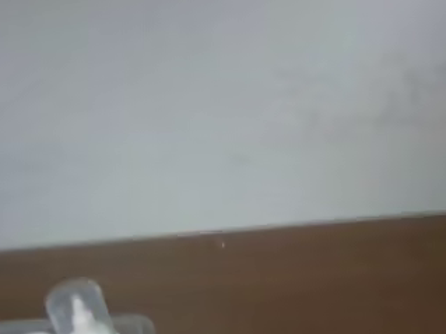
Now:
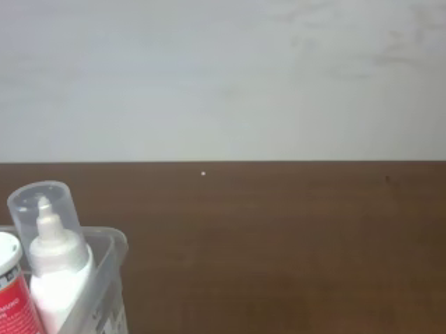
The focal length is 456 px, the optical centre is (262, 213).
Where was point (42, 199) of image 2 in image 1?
[76, 298]
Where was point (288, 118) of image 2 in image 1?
[299, 183]
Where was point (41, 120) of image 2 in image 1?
[66, 204]
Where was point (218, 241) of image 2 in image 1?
[241, 311]
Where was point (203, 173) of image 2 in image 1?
[223, 245]
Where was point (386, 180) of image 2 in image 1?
[400, 237]
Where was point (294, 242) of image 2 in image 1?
[314, 307]
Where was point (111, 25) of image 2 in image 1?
[128, 114]
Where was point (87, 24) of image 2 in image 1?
[106, 114]
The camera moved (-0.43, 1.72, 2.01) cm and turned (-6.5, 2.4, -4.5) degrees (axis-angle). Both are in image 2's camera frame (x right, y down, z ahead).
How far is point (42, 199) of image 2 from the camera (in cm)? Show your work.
Match in image 1: (76, 298)
Lens distortion: small
With the camera's turn undone = (76, 298) rotated by (6.5, -2.4, 4.5) degrees = (52, 231)
Shift in y = 231 - 199 = 32 px
Pixels from centre = 231 - 213 = 18 px
Depth = (focal length * move down - pixels from centre * move ahead) / shift = (456 * 1.72 - 18 * 2.01) / 32 = (784.32 - 36.18) / 32 = 748.14 / 32 = 23.4 cm
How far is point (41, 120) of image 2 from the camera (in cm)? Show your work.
Match in image 1: (66, 204)
Lens distortion: small
With the camera's turn undone = (66, 204) rotated by (6.5, -2.4, 4.5) degrees = (44, 135)
Shift in y = 135 - 120 = 15 px
Pixels from centre = 135 - 213 = -78 px
Depth = (focal length * move down - pixels from centre * move ahead) / shift = (456 * 1.72 - (-78) * 2.01) / 15 = (784.32 - (-156.78)) / 15 = 941.1 / 15 = 62.7 cm
